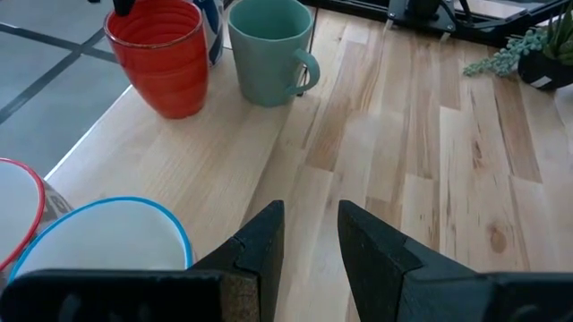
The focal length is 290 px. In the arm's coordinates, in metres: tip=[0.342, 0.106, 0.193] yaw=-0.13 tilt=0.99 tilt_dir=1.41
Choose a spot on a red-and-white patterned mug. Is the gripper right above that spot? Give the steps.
Red-and-white patterned mug: pixel (32, 205)
Spot straight below the gripper: (291, 312)
Error right in the image ≈ -0.150 m
Error up in the image ≈ 0.026 m
Image right, in the arm's axes = (cos(yaw), sin(yaw)) = (cos(-0.13), sin(-0.13)) = (0.992, -0.130)
Image up, in the arm's axes = (-sin(yaw), cos(yaw)) = (0.130, 0.992)
Move = error right · image right + error up · image up = -0.150 · (0.992, -0.130) + 0.026 · (0.130, 0.992) = (-0.145, 0.045) m
Goal = tip + move = (0.342, 0.106) + (-0.145, 0.045) = (0.197, 0.151) m
Length of the move = √((-0.145)² + 0.045²) = 0.152 m
Lined up (within 0.02 m)? 0.152 ≥ 0.02, so no
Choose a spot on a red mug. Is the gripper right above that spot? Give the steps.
Red mug: pixel (156, 36)
Spot straight below the gripper: (291, 312)
Error right in the image ≈ -0.147 m
Error up in the image ≈ 0.240 m
Image right, in the arm's axes = (cos(yaw), sin(yaw)) = (cos(-0.13), sin(-0.13)) = (0.992, -0.130)
Image up, in the arm's axes = (-sin(yaw), cos(yaw)) = (0.130, 0.992)
Move = error right · image right + error up · image up = -0.147 · (0.992, -0.130) + 0.240 · (0.130, 0.992) = (-0.115, 0.257) m
Goal = tip + move = (0.342, 0.106) + (-0.115, 0.257) = (0.227, 0.363) m
Length of the move = √((-0.115)² + 0.257²) = 0.282 m
Lined up (within 0.02 m)? 0.282 ≥ 0.02, so no
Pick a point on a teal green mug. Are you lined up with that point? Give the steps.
Teal green mug: pixel (269, 22)
Spot straight below the gripper: (291, 312)
Error right in the image ≈ -0.029 m
Error up in the image ≈ 0.281 m
Image right, in the arm's axes = (cos(yaw), sin(yaw)) = (cos(-0.13), sin(-0.13)) = (0.992, -0.130)
Image up, in the arm's axes = (-sin(yaw), cos(yaw)) = (0.130, 0.992)
Move = error right · image right + error up · image up = -0.029 · (0.992, -0.130) + 0.281 · (0.130, 0.992) = (0.008, 0.283) m
Goal = tip + move = (0.342, 0.106) + (0.008, 0.283) = (0.350, 0.389) m
Length of the move = √(0.008² + 0.283²) = 0.283 m
Lined up (within 0.02 m)? 0.283 ≥ 0.02, so no
